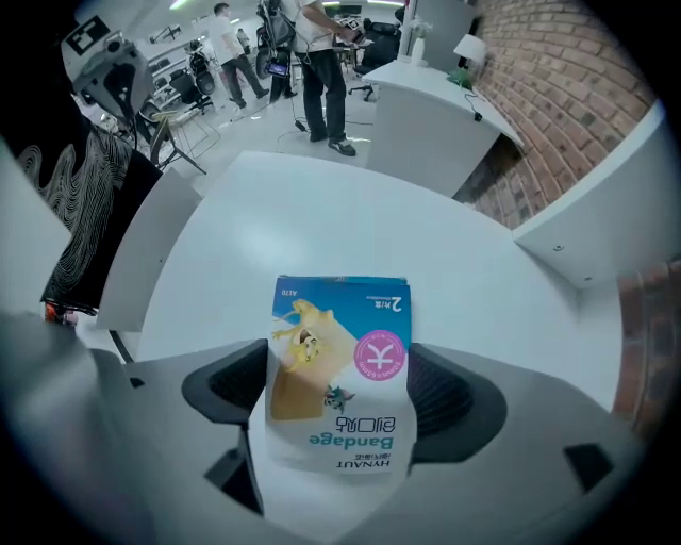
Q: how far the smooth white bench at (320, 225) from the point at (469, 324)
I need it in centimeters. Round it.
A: 16
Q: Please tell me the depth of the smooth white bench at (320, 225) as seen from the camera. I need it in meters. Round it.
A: 0.14
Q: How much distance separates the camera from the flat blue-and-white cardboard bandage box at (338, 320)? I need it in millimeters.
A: 87
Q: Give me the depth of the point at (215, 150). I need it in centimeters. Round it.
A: 130
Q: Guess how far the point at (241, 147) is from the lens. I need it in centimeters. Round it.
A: 131
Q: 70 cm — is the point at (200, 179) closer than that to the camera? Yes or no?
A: No.
